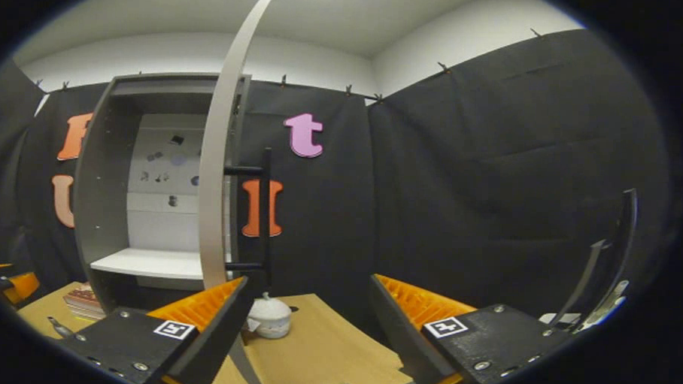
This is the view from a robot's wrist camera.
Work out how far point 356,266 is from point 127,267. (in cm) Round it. Approximately 102 centimetres.
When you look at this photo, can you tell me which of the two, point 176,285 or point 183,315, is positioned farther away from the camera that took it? Point 176,285 is more distant.
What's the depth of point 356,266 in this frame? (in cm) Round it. Roughly 118 centimetres from the viewpoint.
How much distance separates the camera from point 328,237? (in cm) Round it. About 114 centimetres from the camera.
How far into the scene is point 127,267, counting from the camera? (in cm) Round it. It's about 40 centimetres away.
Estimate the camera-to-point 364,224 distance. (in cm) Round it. 123 centimetres from the camera.
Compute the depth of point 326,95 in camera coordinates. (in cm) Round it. Estimated at 131 centimetres.
